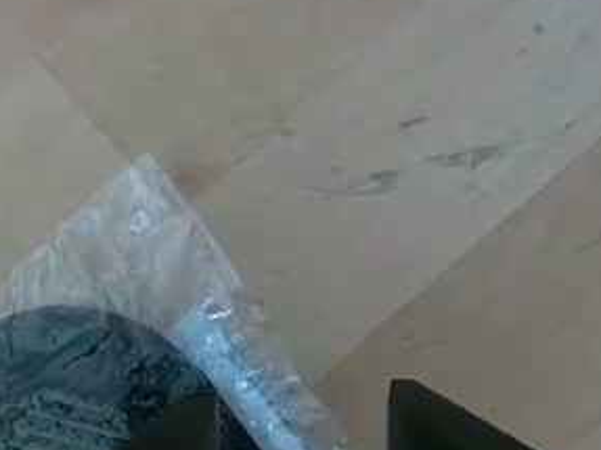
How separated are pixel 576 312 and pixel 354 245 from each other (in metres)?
0.048

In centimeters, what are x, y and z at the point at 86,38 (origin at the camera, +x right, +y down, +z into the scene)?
(-4.6, -3.9, 14.4)

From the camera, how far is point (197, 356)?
139 mm

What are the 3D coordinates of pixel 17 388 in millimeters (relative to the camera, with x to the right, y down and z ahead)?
(-57, 33, 129)

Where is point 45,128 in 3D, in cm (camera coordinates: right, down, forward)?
(-5.5, -2.1, 14.3)

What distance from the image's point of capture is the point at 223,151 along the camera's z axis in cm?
14.4

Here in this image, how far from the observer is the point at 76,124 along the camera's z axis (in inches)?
5.64

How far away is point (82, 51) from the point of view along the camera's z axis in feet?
0.472

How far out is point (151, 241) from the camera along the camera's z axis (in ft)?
0.468

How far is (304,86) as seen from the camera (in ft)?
0.478

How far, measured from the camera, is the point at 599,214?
0.484ft

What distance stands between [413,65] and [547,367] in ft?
0.226

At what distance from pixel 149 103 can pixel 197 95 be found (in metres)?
0.010

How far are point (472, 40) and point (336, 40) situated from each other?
1.10 inches

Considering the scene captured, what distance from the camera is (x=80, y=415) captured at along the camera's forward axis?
13.0 cm

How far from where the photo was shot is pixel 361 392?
143mm

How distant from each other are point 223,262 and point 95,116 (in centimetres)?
4.1
